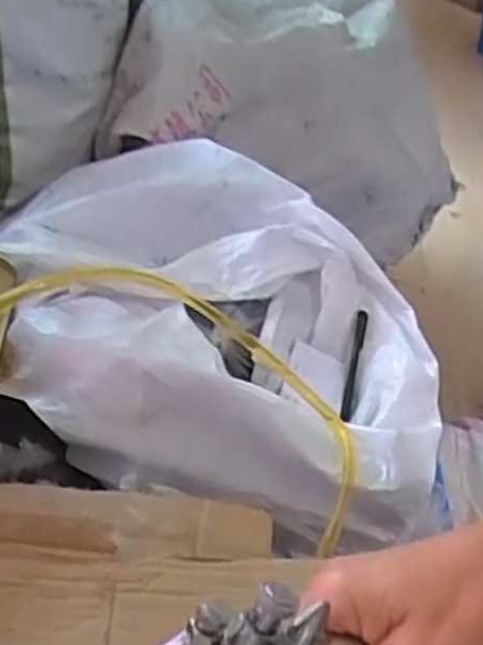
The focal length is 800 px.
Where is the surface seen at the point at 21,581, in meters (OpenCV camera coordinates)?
(-0.145, 0.170, 0.506)

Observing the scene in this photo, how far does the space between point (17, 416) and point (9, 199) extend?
1.618 ft

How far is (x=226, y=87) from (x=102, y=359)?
497 mm

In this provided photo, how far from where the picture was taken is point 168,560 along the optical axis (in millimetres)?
537

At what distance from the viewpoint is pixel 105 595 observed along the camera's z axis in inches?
19.91

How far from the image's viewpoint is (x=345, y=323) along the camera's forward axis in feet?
2.771

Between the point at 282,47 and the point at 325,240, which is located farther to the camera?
the point at 282,47

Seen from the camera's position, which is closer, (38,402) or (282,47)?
(38,402)

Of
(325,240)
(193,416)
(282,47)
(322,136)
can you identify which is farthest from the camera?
(322,136)

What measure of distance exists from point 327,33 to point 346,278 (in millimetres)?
417

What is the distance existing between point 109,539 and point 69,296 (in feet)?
0.930

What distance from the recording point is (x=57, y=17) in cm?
98.7

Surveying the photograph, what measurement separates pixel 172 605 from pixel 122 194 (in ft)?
1.546

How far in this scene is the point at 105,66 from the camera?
1.066 m

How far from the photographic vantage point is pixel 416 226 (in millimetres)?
1346

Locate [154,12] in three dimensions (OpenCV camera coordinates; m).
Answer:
(-0.111, -0.387, 1.081)

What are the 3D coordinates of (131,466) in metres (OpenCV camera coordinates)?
(-0.094, 0.123, 0.671)

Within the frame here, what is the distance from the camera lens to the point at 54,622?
0.487 meters

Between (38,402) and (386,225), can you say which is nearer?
(38,402)

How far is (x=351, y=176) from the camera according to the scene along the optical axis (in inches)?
47.41

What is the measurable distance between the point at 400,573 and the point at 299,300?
0.565m

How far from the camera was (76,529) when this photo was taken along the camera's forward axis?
1.775 ft

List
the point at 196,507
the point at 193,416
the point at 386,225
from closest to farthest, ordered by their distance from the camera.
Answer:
the point at 196,507, the point at 193,416, the point at 386,225
